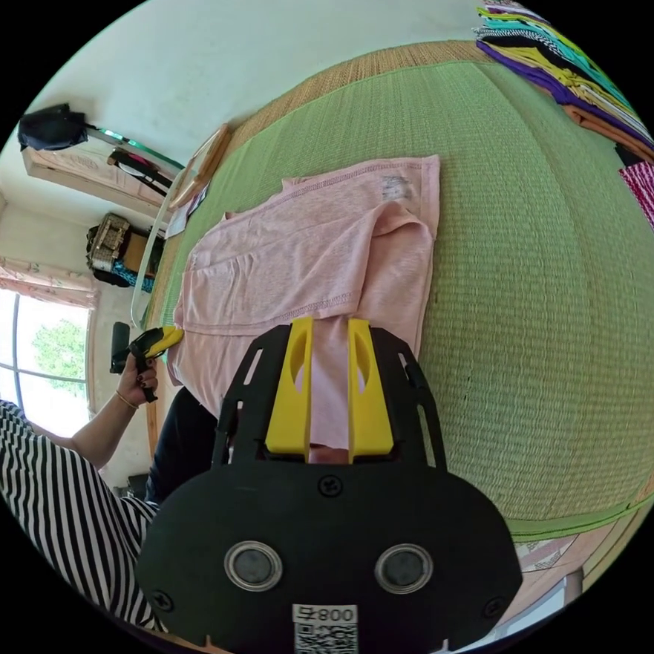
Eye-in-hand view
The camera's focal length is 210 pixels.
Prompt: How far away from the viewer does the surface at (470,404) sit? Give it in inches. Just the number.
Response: 6.5

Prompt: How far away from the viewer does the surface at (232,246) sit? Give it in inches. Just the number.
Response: 17.8

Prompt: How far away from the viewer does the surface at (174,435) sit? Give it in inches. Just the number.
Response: 17.8

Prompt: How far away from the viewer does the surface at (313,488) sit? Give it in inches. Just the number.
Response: 1.8

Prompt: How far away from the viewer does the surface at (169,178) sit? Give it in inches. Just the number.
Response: 40.6

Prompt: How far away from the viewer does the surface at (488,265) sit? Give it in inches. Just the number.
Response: 6.8

